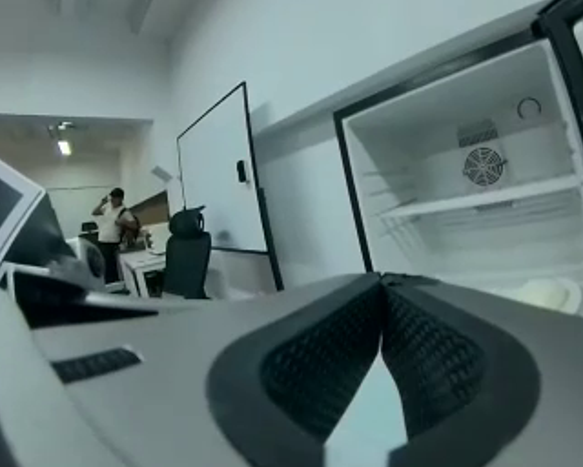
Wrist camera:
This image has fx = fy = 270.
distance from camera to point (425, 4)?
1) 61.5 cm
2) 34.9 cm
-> 1
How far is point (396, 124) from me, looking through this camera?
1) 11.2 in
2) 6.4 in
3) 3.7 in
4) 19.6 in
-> 4
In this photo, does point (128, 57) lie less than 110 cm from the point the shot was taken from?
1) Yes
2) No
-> 2
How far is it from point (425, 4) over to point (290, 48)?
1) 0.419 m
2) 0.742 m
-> 2
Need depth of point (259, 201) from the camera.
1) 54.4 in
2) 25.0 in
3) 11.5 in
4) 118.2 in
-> 1
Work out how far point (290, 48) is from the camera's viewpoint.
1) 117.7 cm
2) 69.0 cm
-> 1
